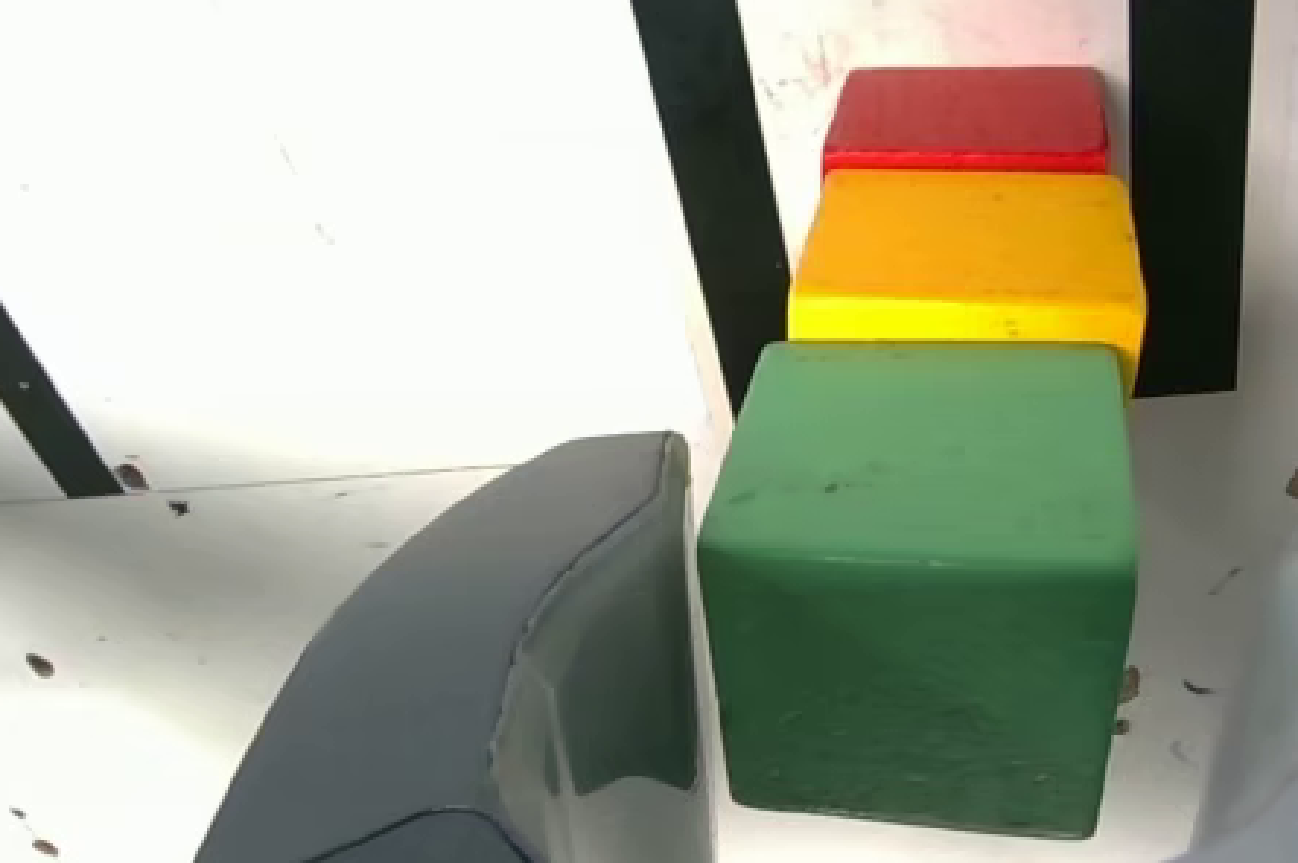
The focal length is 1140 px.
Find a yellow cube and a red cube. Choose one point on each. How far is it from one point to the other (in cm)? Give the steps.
Yellow cube: pixel (914, 258), depth ~ 14.0 cm
Red cube: pixel (902, 118), depth ~ 17.2 cm
Offset in the image plane ~ 3.0 cm
Depth offset = 17.2 - 14.0 = 3.2 cm
Distance = sqrt(offset in the image plane**2 + depth offset**2) = sqrt(3.0**2 + 3.2**2) = 4.4 cm
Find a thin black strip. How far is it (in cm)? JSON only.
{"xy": [48, 409], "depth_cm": 28.7}
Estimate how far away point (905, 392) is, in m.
0.121
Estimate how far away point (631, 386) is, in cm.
24.3
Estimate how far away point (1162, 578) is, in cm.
24.3
